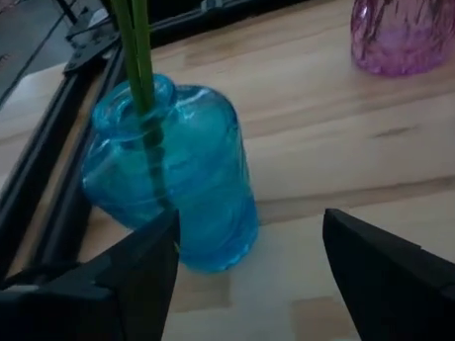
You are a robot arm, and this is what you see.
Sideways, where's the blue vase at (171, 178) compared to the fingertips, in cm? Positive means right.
-2.9
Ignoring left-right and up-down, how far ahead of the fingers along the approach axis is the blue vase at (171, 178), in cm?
1.0
